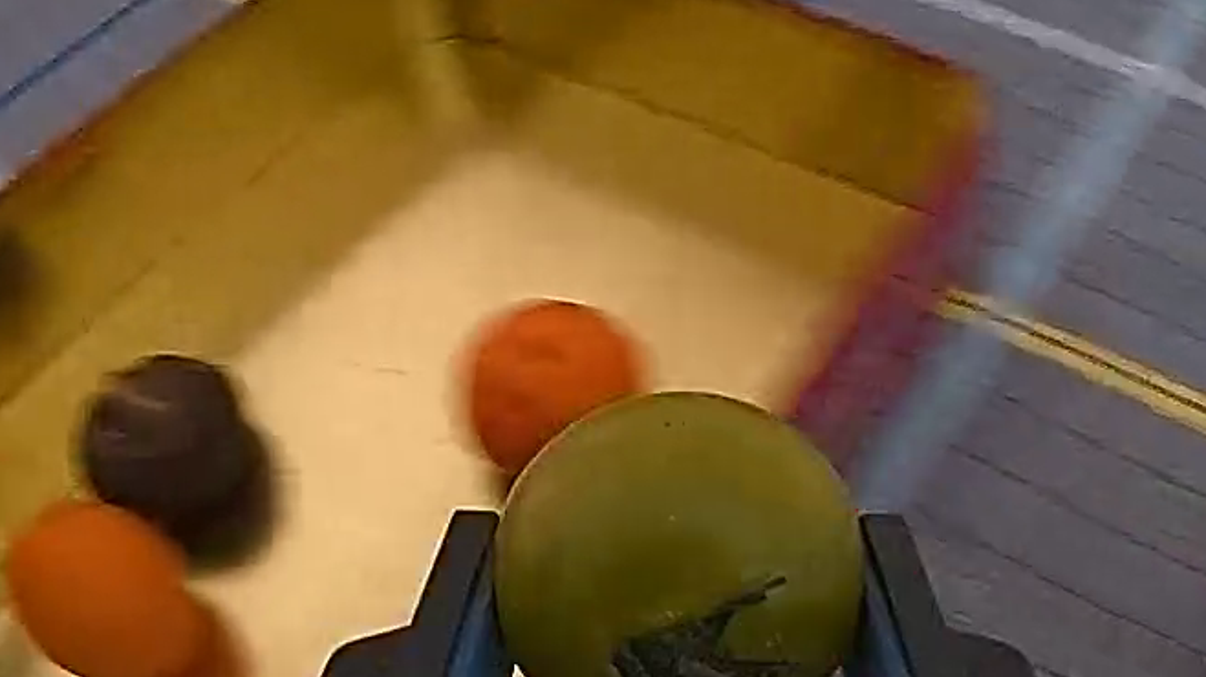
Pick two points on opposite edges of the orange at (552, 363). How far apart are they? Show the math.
Actual span ≈ 3.4 cm
Edge pixels: (468, 423), (612, 322)
Apparent span = √((612 - 468)² + (423 - 322)²) = 176 px
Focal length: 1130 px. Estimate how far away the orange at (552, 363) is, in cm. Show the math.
Distance = focal length × actual span / apparent span = 1130 × 3.4 / 176 = 21.8 cm
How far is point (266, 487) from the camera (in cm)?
22.6
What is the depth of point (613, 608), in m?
0.098
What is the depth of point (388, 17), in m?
0.308
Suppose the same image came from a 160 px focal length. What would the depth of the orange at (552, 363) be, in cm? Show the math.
Distance = focal length × actual span / apparent span = 160 × 3.4 / 176 = 3.1 cm
